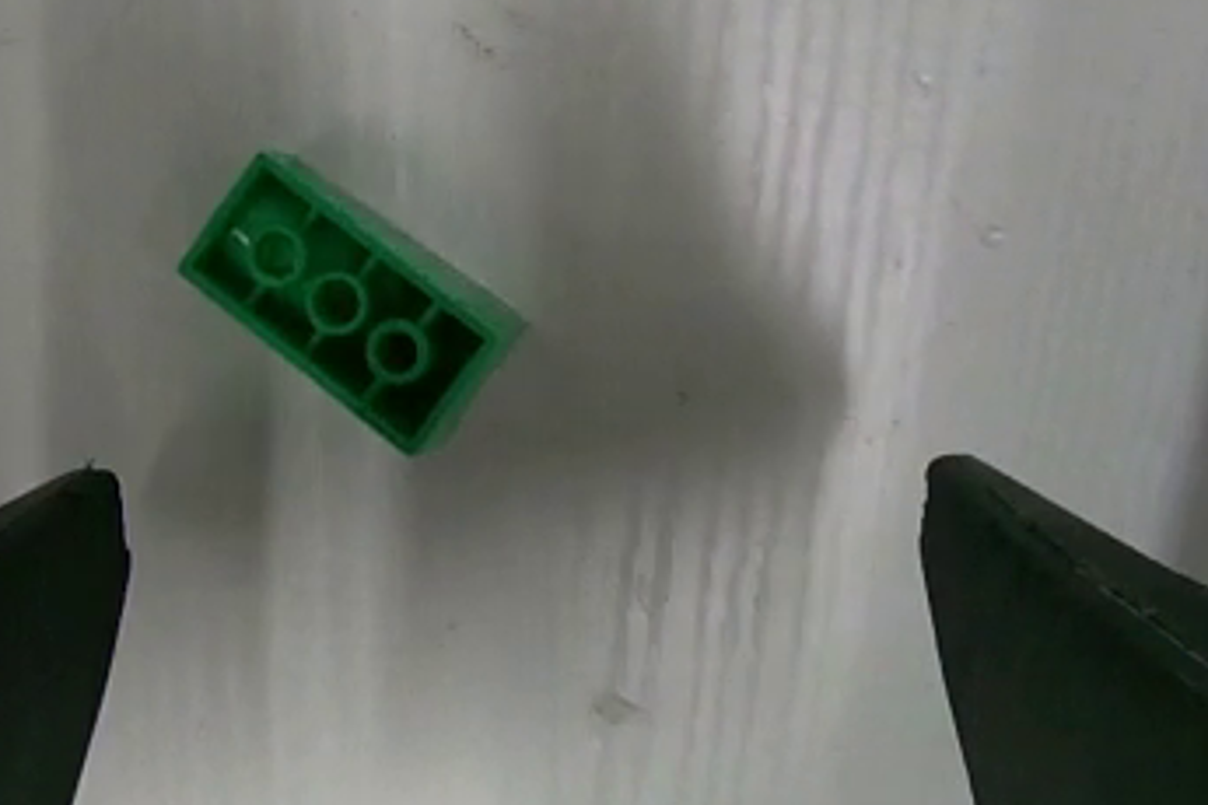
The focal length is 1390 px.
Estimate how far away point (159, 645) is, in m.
0.163
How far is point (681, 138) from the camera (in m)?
0.156
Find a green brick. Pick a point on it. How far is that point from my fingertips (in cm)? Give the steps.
Where the fingertips would meet: at (522, 497), depth ≈ 14.9 cm
Green brick: at (320, 274), depth ≈ 14.3 cm
Ahead = object depth - fingertip depth = 14.3 - 14.9 = -0.6 cm
Right of the fingertips ≈ -2.1 cm
Down from the fingertips ≈ -2.4 cm
Straight-line distance = sqrt(ahead^2 + right^2 + down^2) = sqrt((-0.6)^2 + (-2.1)^2 + (-2.4)^2) = 3.2 cm
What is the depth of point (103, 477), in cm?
14.6
